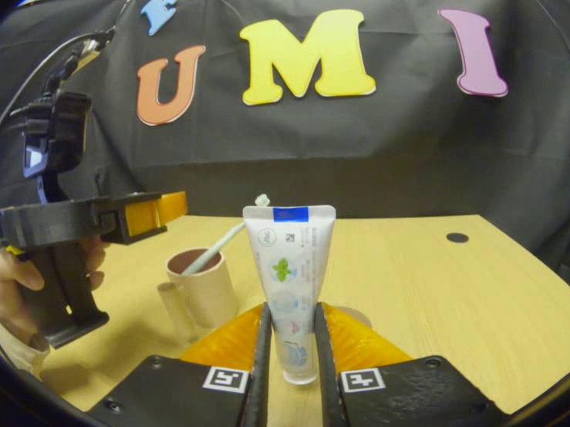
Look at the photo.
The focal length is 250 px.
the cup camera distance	25 cm
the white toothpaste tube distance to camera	12 cm
